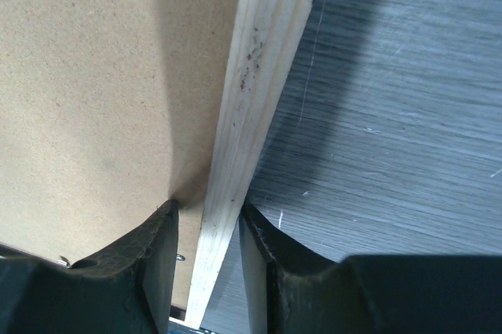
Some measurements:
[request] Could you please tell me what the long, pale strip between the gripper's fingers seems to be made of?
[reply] It seems to be made of wood.
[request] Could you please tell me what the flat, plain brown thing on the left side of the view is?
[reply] It looks like a flat brown board or panel.
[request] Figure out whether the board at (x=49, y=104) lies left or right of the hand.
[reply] left
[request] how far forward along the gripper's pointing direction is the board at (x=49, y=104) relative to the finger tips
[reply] 0.017 meters
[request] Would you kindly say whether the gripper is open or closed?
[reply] Partly open, around a strip
